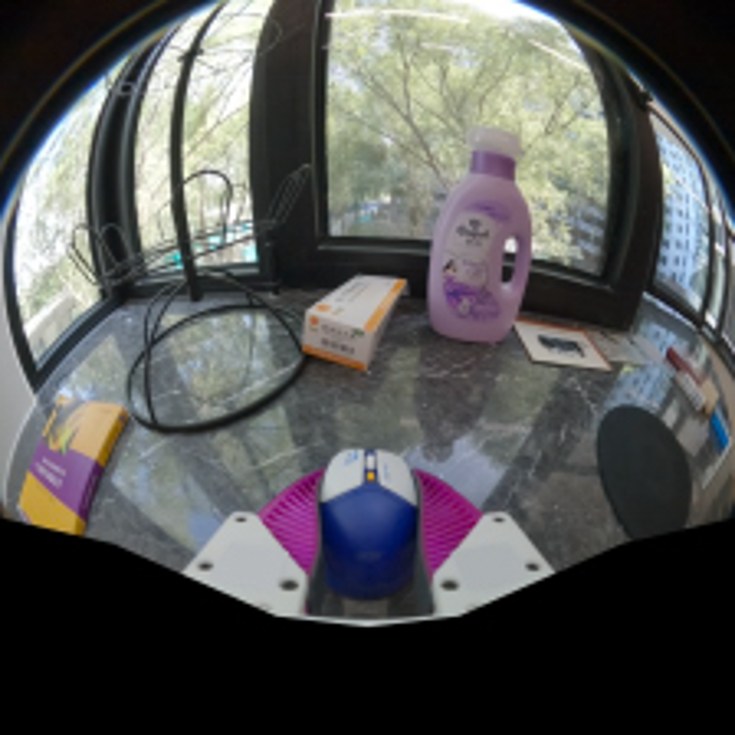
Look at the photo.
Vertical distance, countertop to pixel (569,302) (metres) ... 0.04
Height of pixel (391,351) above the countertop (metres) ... 0.00
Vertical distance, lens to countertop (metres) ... 0.19
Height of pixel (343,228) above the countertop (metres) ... 0.10
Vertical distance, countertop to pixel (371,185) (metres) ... 0.18
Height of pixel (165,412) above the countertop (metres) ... 0.00
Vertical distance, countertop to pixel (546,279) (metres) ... 0.07
